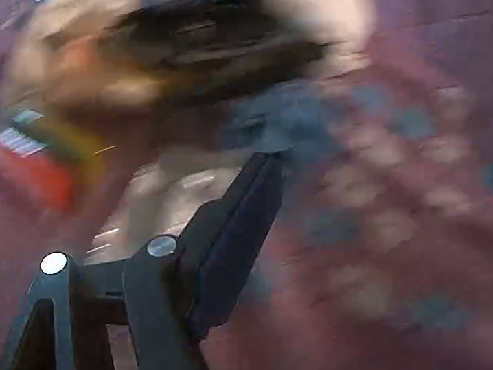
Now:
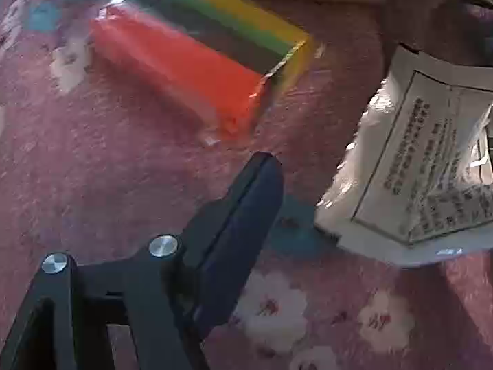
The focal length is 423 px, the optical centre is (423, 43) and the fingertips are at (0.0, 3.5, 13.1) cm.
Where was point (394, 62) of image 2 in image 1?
[160, 157]
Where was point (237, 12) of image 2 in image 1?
[58, 132]
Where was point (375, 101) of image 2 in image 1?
[137, 187]
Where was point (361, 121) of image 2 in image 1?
[128, 202]
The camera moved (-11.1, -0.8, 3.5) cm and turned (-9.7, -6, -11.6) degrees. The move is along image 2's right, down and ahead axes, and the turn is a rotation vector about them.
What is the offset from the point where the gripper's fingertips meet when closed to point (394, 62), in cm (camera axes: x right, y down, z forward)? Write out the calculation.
In image 1: (160, 157)
Lens distortion: too large to triangulate
Depth ~ 16.0 cm
Right of the camera = (x - centre x) * depth / focal length = (394 - 423) * 16.0 / 423 = -1.1 cm
Down from the camera = (y - centre y) * depth / focal length = (62 - 43) * 16.0 / 423 = 0.7 cm
From the fingertips = (right, down, depth) - fingertips = (-1.1, 0.7, 16.0) - (0.0, 3.5, 13.1) = (-1.1, -2.8, 2.9) cm
Is that point where the fingertips would close? no
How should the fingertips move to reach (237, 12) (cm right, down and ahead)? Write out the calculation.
In image 1: (58, 132)
Lens distortion: too large to triangulate
Depth ~ 14.6 cm
Right of the camera ~ -6.9 cm
Down from the camera ~ -1.1 cm
From the fingertips = (right, down, depth) - fingertips = (-6.9, -1.1, 14.6) - (0.0, 3.5, 13.1) = (-6.9, -4.6, 1.5) cm
Is that point where the fingertips would close? no
